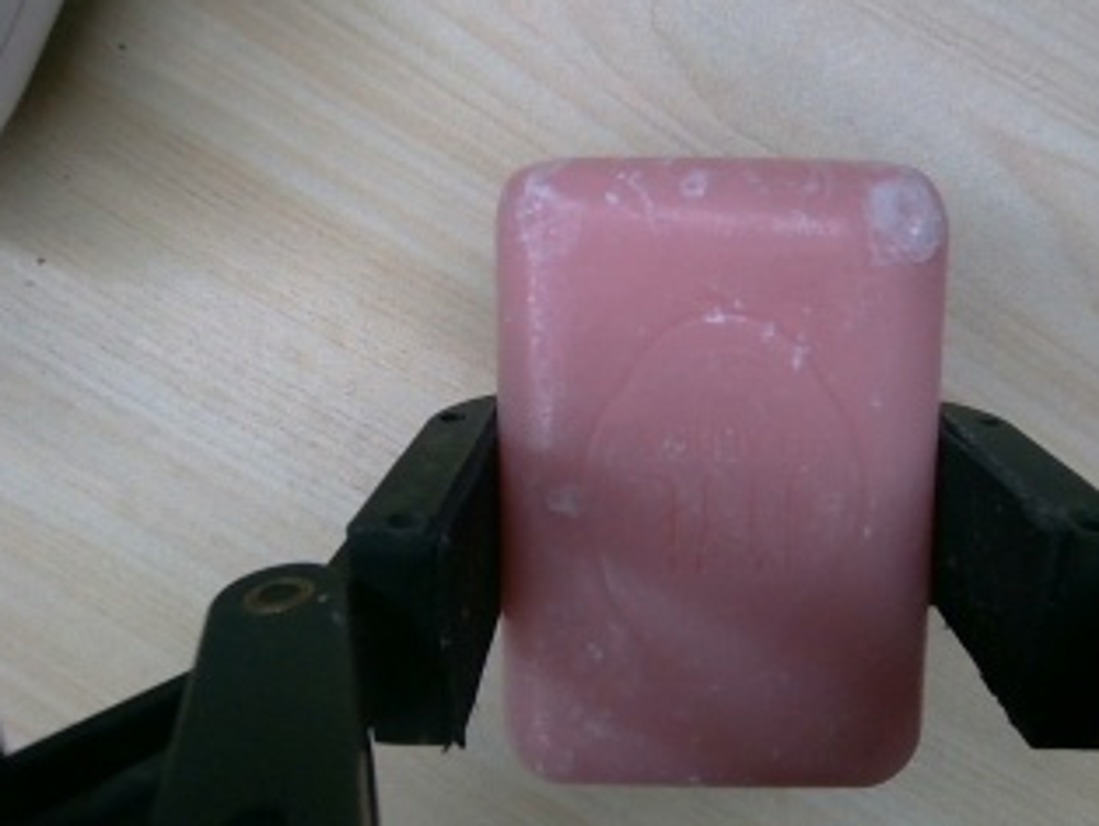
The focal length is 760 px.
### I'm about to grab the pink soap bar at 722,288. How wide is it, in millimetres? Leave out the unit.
49

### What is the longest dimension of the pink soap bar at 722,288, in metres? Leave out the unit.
0.070

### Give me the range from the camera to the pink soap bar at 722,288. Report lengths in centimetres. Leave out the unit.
8.1

